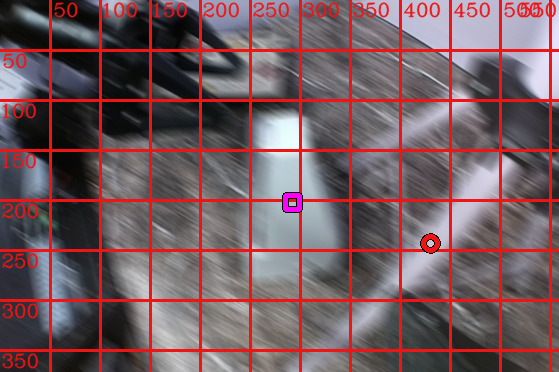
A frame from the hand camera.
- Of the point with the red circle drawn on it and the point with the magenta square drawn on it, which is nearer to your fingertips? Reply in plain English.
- That would be the point with the red circle drawn on it.
